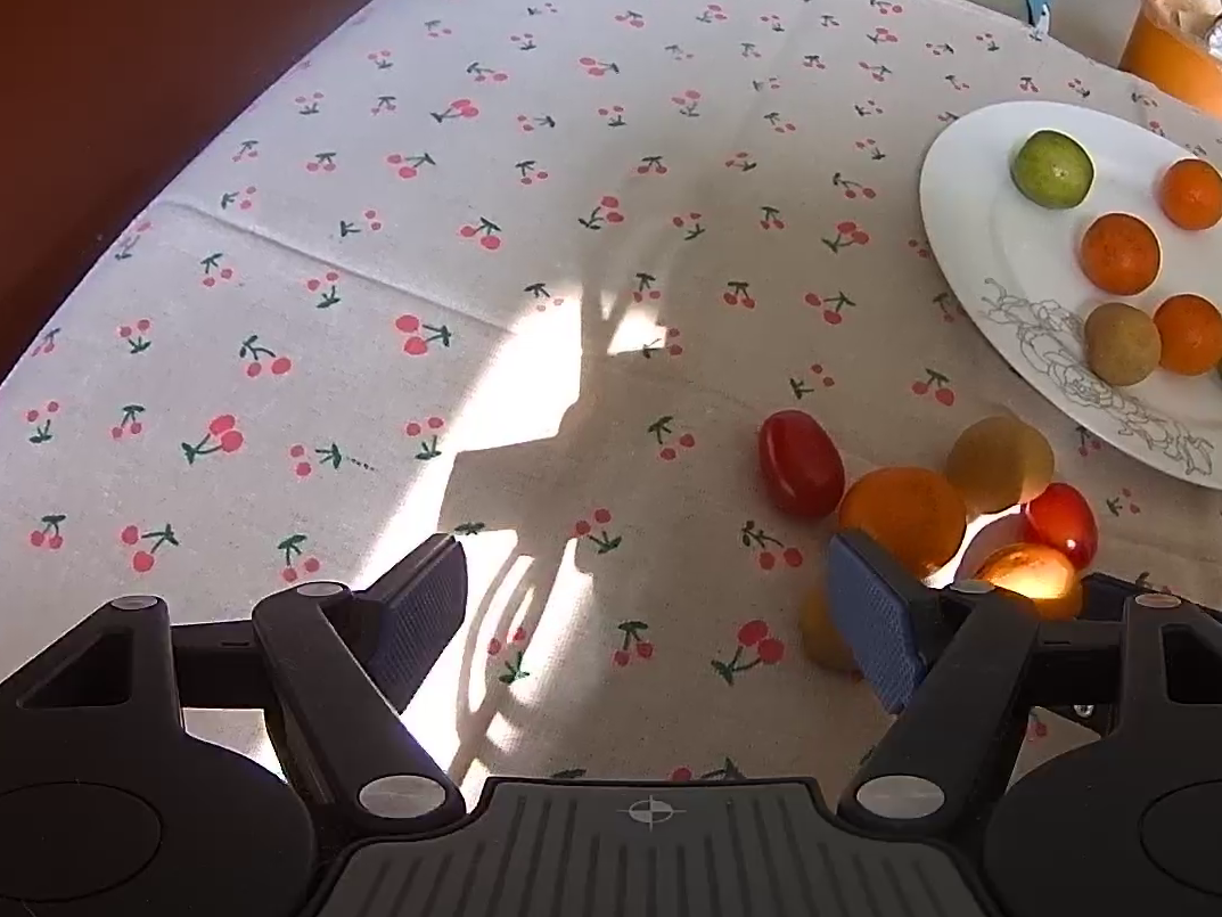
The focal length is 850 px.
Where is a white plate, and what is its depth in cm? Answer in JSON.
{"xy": [1003, 252], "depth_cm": 29.7}
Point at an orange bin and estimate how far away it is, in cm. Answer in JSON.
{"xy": [1167, 57], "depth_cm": 71.2}
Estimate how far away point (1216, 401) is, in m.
0.263
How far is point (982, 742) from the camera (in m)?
0.066
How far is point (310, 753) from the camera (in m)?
0.066
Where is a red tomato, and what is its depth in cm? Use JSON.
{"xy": [801, 463], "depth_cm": 21.8}
